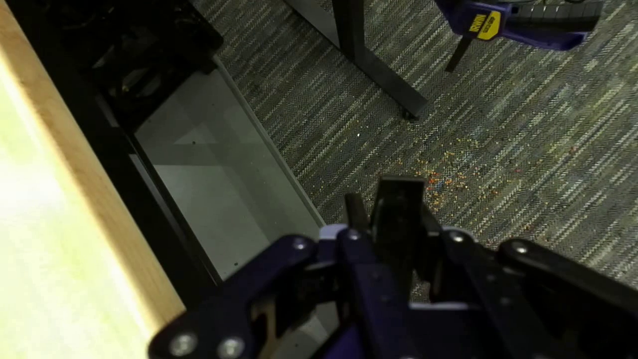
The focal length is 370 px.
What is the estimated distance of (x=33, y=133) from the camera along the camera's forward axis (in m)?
0.236

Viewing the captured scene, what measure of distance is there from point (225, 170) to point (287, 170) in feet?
0.837

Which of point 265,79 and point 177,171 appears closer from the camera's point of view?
point 265,79

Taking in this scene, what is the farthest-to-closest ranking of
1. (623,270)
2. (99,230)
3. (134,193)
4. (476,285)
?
(623,270) > (134,193) > (99,230) > (476,285)

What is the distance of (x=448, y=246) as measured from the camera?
122 mm

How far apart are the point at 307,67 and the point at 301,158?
1.058 feet

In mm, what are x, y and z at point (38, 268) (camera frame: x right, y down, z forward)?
(-176, 56, 230)

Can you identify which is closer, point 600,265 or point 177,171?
point 600,265

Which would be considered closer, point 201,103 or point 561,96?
point 561,96

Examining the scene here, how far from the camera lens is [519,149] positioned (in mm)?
1181

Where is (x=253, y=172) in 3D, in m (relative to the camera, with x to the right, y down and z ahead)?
(-0.244, -0.025, 1.360)

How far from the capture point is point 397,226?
0.159 m

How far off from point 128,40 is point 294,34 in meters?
0.572

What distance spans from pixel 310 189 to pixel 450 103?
1.810 feet

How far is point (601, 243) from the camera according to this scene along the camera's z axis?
1.139 m

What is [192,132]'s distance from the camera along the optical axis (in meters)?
1.420

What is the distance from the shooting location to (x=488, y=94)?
120.0 cm

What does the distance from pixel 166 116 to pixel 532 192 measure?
1342mm

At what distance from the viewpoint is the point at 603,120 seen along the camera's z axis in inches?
45.81

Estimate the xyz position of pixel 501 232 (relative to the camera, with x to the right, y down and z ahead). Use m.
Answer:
(0.582, 0.169, 1.173)

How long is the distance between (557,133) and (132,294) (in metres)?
1.312

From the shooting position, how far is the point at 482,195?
1185 mm

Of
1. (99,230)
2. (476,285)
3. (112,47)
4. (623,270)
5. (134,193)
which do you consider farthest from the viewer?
(112,47)
